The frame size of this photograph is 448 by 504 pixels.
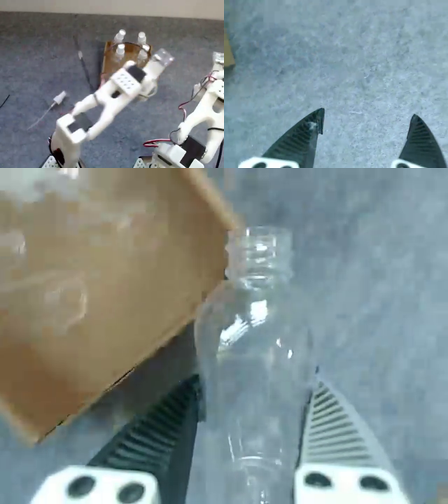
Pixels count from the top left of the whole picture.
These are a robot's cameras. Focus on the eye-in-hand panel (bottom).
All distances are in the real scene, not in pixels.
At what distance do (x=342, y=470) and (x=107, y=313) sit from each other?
0.16 meters

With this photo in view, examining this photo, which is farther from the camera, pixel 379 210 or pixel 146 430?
pixel 379 210

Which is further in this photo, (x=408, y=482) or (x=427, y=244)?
(x=408, y=482)

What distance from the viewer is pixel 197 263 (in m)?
0.19

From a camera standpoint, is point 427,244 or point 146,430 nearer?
point 146,430

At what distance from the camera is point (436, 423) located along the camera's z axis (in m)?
0.20

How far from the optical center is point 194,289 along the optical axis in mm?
194

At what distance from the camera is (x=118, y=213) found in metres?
0.19

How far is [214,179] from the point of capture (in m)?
0.18

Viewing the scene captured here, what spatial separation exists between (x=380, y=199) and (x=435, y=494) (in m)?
0.19

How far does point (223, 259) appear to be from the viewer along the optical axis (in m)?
0.19

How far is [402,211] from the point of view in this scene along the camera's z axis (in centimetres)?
18.3

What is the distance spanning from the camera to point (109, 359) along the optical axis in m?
0.20

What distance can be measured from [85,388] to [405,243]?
0.706 ft

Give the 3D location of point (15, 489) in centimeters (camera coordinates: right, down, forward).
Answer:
(-14.4, 10.6, 21.7)

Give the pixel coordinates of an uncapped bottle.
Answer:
(256,329)

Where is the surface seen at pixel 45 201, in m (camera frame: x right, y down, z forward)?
(-0.106, -0.080, 0.189)

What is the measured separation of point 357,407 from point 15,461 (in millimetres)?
230
